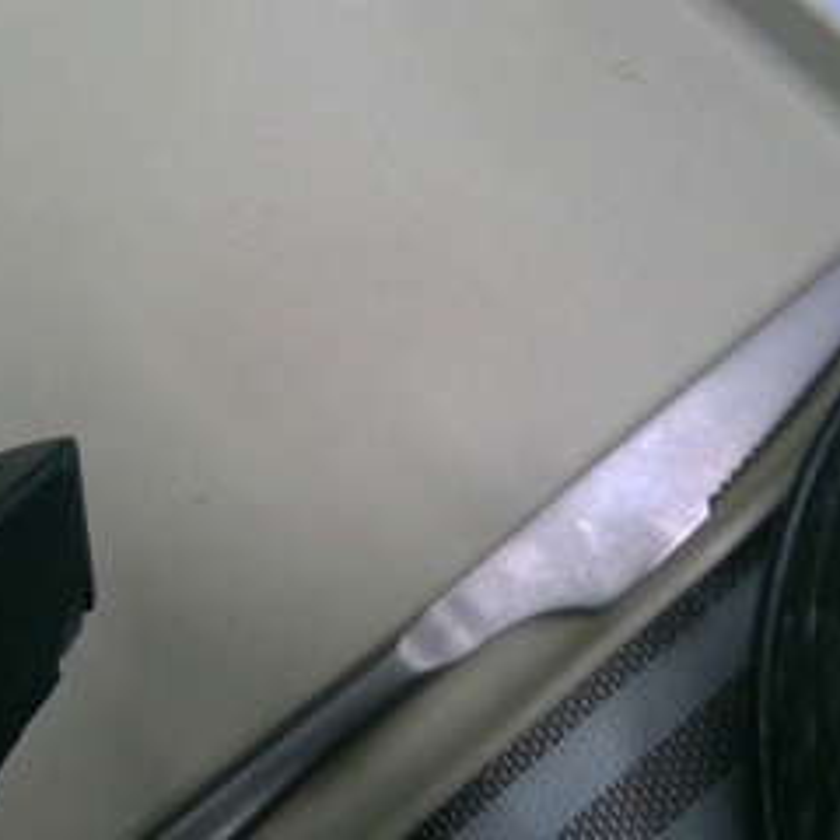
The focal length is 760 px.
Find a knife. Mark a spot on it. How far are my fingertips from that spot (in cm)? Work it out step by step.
Where the fingertips would meet: pixel (440, 463), depth ≈ 11.2 cm
Knife: pixel (621, 526), depth ≈ 14.4 cm
Forward = object depth - fingertip depth = 14.4 - 11.2 = 3.2 cm
Right of the fingertips ≈ 3.7 cm
Down from the fingertips ≈ 1.4 cm
Distance = √(forward² + right² + down²) = √(3.2² + 3.7² + 1.4²) = 5.1 cm
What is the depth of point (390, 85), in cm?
16.7
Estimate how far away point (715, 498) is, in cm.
14.2
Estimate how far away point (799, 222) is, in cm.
15.4
